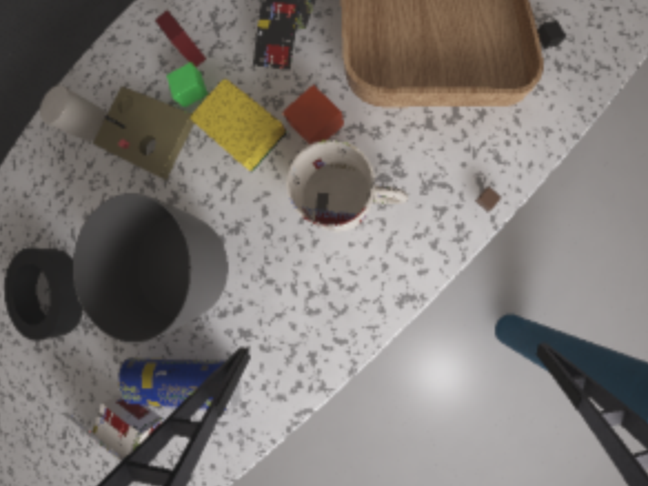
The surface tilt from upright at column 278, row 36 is 56°.
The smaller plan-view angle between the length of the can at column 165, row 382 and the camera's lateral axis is 3°.
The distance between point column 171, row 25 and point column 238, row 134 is 14.9 cm.
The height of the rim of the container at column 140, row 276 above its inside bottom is 10.6 cm.
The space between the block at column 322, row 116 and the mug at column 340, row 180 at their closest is 1.7 cm.
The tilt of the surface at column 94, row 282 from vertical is 3°.
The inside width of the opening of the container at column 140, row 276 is 12.9 cm.
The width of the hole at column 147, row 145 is 2.4 cm.
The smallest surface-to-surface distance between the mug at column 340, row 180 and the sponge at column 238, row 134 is 5.0 cm.
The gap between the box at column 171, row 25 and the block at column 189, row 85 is 1.0 cm.
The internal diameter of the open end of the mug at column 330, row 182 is 7.4 cm.
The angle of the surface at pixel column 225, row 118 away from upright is 90°.
